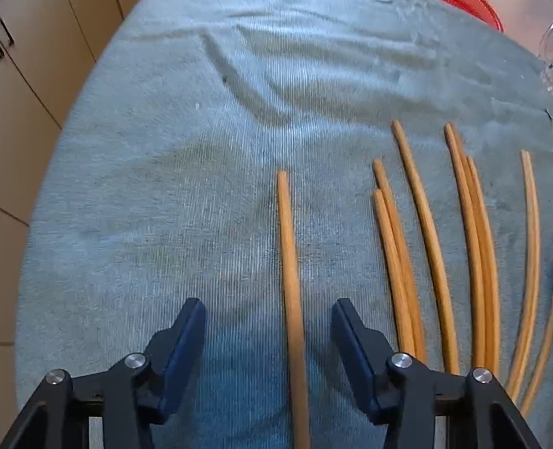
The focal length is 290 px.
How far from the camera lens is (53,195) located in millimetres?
128

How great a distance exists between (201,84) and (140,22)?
118mm

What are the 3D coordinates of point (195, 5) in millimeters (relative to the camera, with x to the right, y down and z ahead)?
(-73, -203, 199)

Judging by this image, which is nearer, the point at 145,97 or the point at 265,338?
the point at 265,338

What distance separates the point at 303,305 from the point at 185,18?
0.794ft

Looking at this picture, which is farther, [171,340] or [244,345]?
[244,345]

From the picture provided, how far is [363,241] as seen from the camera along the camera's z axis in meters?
0.14

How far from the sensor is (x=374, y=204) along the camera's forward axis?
14.7 centimetres

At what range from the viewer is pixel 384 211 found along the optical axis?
142 millimetres

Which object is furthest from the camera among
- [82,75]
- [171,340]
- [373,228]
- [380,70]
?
[82,75]

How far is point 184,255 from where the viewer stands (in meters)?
0.13

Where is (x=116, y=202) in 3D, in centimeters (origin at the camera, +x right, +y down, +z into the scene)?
(-8.3, -1.2, 13.2)

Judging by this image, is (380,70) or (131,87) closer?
(131,87)

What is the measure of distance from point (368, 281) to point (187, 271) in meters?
0.09

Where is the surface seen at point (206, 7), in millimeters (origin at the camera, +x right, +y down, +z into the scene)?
(-61, -198, 199)

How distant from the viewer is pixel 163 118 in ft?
0.50

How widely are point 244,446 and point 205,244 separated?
9.9 centimetres

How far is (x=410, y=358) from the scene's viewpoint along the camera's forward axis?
0.242 feet

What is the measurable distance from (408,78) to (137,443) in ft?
0.85

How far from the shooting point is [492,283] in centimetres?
13.6

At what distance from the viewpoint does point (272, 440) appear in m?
0.10

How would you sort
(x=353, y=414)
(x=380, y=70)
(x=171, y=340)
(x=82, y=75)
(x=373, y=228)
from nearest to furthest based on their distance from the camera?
(x=171, y=340) < (x=353, y=414) < (x=373, y=228) < (x=380, y=70) < (x=82, y=75)

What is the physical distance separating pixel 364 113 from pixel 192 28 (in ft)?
0.50
